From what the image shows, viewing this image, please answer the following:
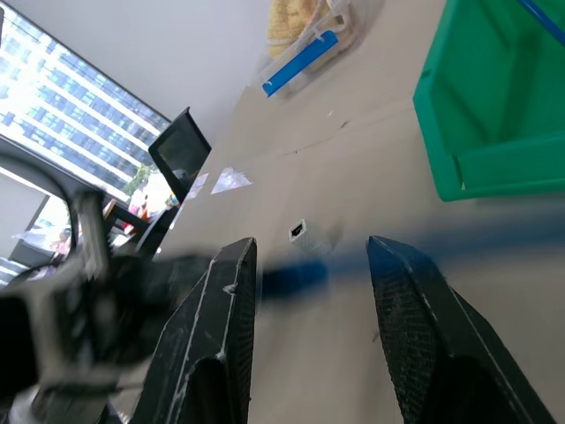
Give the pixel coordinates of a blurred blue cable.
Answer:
[300,276]

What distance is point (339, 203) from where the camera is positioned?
1.057ft

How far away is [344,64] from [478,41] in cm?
27.3

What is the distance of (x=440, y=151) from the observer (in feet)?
0.622

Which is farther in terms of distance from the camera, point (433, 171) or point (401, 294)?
point (433, 171)

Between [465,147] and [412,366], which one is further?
[465,147]

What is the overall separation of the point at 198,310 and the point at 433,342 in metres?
0.044

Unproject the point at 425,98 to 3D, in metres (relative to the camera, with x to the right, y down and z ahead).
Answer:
(0.080, -0.061, 0.187)

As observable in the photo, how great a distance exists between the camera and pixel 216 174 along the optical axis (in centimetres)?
66.9

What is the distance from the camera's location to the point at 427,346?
63 millimetres

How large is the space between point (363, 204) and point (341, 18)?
312 mm

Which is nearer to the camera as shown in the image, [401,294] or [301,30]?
[401,294]

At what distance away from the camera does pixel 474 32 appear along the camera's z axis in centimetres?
21.4

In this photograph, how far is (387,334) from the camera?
0.084 metres

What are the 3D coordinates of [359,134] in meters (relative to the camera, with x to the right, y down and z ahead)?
(0.084, -0.079, 0.358)

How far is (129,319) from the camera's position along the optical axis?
16.7 cm

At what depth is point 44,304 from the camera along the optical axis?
0.497 feet
